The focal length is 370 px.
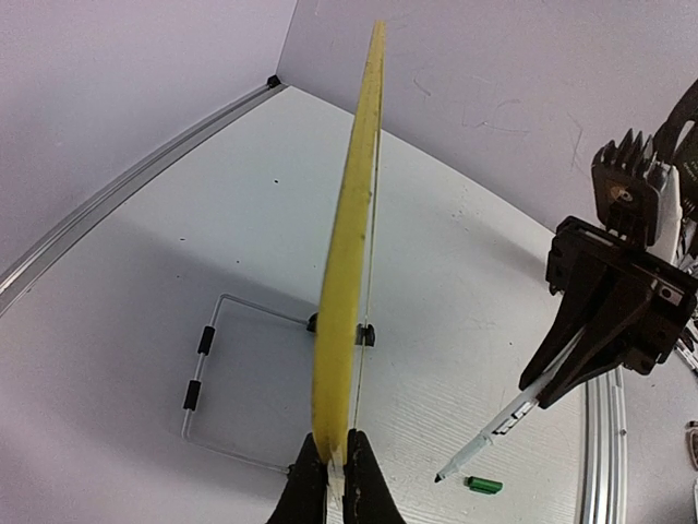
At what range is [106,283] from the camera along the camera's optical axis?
13.54 inches

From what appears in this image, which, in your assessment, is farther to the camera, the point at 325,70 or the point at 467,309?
the point at 325,70

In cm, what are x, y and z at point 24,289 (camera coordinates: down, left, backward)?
(3.7, 34.1, -30.0)

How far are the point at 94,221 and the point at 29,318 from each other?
150 millimetres

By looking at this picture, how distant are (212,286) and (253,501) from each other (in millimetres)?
225

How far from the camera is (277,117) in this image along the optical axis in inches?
25.26

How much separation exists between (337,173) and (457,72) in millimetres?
317

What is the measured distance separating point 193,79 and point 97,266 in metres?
0.333

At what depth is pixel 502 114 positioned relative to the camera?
642mm

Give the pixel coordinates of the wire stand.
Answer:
[205, 341]

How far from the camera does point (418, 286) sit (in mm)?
485

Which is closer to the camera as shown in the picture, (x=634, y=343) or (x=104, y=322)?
(x=634, y=343)

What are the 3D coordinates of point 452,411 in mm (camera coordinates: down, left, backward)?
(175, -126, -381)

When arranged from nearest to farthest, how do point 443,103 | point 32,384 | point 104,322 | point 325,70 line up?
point 32,384 → point 104,322 → point 443,103 → point 325,70

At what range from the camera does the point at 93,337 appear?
0.997ft

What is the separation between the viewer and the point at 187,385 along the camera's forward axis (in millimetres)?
312

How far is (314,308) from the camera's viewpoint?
1.358ft

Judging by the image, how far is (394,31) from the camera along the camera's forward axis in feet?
2.038
